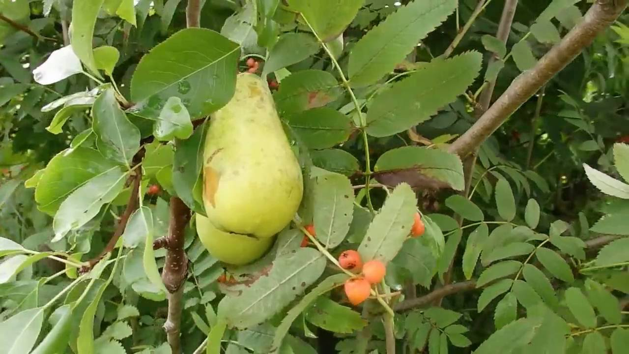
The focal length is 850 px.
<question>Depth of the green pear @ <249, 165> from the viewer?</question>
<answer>The green pear @ <249, 165> sits about 374 millimeters away.</answer>
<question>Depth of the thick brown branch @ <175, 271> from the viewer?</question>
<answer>The thick brown branch @ <175, 271> sits about 440 millimeters away.</answer>
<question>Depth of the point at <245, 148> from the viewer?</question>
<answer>The point at <245, 148> sits about 377 millimeters away.</answer>
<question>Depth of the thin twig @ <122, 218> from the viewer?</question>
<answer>The thin twig @ <122, 218> sits about 422 millimeters away.</answer>
